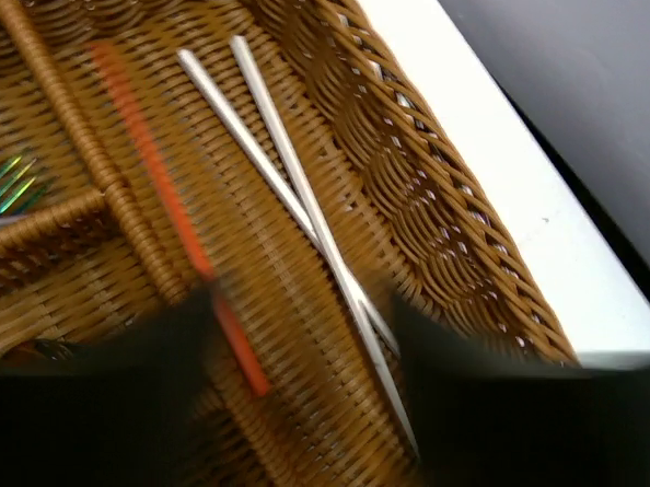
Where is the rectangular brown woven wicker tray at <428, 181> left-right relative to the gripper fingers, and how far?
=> 5.5 centimeters to the right
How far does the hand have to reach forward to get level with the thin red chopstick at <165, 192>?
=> roughly 6.4 centimeters
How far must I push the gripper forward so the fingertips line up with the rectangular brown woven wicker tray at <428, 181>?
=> roughly 5.9 centimeters
